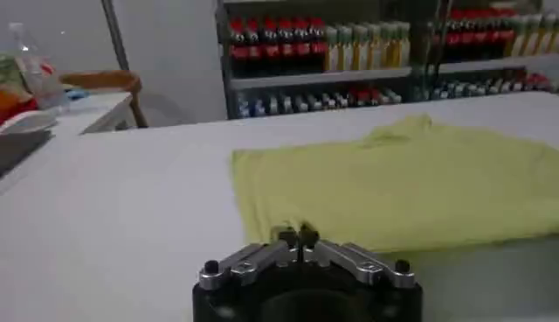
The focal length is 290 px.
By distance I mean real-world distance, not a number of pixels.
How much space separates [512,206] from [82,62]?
211.2cm

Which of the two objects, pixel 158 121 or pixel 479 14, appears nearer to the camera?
pixel 479 14

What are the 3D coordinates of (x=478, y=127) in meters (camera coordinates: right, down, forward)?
(0.402, -0.076, 0.581)

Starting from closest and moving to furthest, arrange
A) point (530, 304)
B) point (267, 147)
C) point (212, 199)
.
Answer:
point (530, 304), point (212, 199), point (267, 147)

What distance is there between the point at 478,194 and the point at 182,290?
38.3 centimetres

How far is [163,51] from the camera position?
5.702ft

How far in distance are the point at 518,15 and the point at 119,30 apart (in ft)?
7.03

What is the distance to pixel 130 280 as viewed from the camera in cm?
29.0

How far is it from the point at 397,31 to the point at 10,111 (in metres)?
1.49

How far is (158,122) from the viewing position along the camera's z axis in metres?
1.95

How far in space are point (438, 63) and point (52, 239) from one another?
1530 mm

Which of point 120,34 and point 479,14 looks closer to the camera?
point 479,14

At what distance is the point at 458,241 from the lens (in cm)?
31.1

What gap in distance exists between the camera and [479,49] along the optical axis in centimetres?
147.5

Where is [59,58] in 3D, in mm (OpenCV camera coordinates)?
(-1304, -628, 1690)

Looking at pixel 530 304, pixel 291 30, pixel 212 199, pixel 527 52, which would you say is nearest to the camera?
pixel 530 304

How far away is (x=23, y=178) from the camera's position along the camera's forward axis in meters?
0.48

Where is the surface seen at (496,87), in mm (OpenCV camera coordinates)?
(1198, -424, 1583)

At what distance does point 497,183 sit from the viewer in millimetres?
406

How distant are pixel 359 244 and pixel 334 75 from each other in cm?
117.7

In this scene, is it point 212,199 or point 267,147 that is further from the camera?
point 267,147

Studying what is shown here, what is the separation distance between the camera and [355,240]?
1.051 feet

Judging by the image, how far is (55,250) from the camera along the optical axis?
33.1cm
